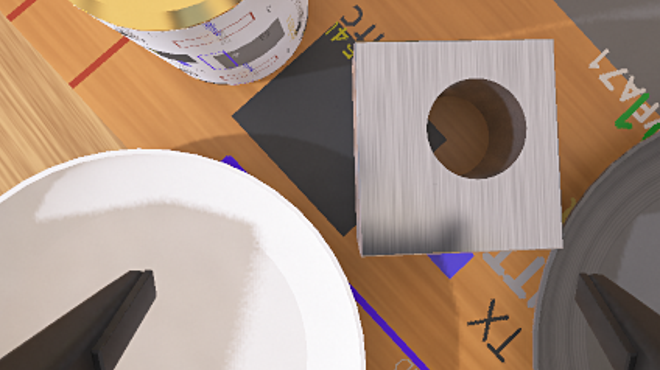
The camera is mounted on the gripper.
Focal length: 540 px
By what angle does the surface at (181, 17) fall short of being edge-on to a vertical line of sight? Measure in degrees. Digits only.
45
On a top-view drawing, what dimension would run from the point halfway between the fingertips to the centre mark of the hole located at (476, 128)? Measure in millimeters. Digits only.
63
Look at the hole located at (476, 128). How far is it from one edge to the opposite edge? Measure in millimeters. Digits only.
39
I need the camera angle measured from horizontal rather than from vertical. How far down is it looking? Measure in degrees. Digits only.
88
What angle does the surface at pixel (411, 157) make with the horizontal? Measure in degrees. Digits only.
0
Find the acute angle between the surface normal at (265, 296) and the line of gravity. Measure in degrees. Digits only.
0
